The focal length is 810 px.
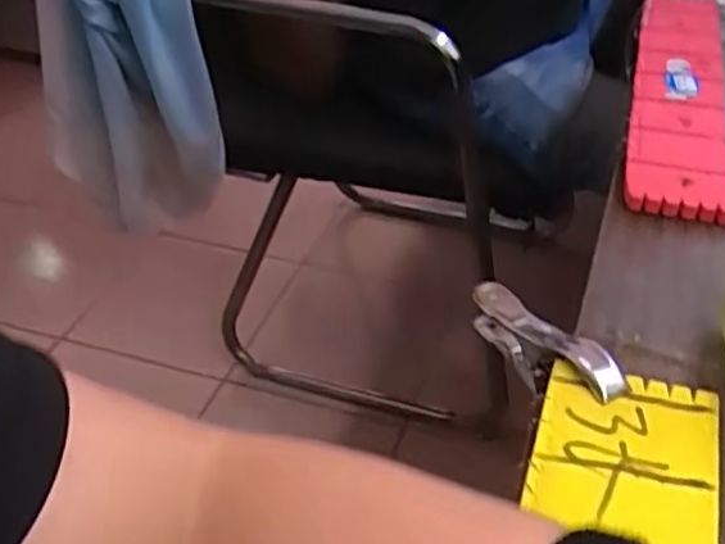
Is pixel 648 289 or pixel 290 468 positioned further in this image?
pixel 648 289

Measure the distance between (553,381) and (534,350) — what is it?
42 mm

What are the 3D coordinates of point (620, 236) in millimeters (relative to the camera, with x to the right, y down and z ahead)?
(163, -22, 505)

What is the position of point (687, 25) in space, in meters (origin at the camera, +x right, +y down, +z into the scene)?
(0.294, -0.224, 0.715)

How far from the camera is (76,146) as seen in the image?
42.87 inches

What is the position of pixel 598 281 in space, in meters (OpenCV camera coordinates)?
(0.139, 0.006, 0.470)

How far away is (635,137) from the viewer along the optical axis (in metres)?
0.56

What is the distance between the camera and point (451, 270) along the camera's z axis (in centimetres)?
156.2

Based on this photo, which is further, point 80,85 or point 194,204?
point 194,204

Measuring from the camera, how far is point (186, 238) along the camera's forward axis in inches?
63.04

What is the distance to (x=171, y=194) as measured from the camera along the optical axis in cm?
115.9

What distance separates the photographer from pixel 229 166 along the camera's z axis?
1.07 meters

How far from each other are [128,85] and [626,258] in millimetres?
674

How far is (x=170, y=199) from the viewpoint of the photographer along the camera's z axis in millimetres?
1179

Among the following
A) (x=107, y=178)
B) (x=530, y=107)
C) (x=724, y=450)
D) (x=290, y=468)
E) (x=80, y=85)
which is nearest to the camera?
(x=290, y=468)

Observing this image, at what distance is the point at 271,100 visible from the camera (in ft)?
3.26

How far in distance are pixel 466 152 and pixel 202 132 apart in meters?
0.32

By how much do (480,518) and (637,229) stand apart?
31.3 cm

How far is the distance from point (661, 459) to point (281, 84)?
73.4cm

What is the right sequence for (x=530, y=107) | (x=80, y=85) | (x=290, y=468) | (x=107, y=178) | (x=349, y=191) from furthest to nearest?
(x=349, y=191) > (x=107, y=178) > (x=80, y=85) > (x=530, y=107) > (x=290, y=468)

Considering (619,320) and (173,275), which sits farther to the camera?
(173,275)

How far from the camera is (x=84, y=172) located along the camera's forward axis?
3.691ft

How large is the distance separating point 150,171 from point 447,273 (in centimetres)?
64.5
